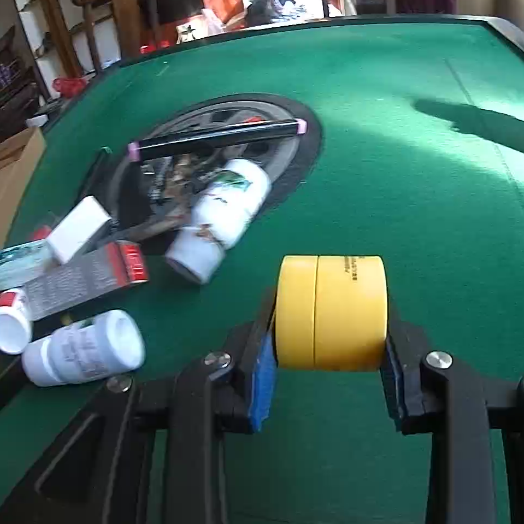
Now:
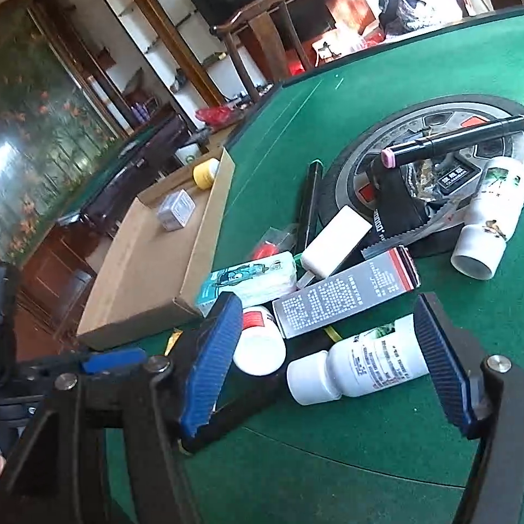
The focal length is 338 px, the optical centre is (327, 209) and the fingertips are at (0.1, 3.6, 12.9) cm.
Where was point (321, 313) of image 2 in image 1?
[56, 299]
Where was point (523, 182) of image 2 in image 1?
[257, 188]
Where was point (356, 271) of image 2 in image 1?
[83, 261]
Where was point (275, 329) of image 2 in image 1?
[23, 311]
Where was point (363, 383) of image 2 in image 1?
[73, 371]
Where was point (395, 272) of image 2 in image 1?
[112, 266]
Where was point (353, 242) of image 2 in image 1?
[90, 233]
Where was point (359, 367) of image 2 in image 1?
[67, 355]
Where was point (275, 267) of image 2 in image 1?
[36, 251]
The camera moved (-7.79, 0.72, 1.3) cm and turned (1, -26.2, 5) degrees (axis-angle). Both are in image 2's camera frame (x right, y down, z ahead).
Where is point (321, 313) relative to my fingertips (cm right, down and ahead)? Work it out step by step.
In image 1: (56, 299)
Lens distortion: too large to triangulate
Depth by eye ~ 20.3 cm
Right of the camera ~ -0.4 cm
Down from the camera ~ 6.5 cm
Offset = (right, down, depth) - fingertips = (-0.4, 6.5, 20.3) - (0.1, 3.6, 12.9) = (-0.5, 2.9, 7.4) cm
Between the fingers? no
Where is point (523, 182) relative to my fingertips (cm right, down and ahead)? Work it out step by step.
In image 1: (257, 188)
Lens distortion: too large to triangulate
Depth by eye ~ 19.5 cm
Right of the camera ~ 12.9 cm
Down from the camera ~ -1.8 cm
Offset = (right, down, depth) - fingertips = (12.9, -1.8, 19.5) - (0.1, 3.6, 12.9) = (12.8, -5.4, 6.6) cm
Between the fingers? no
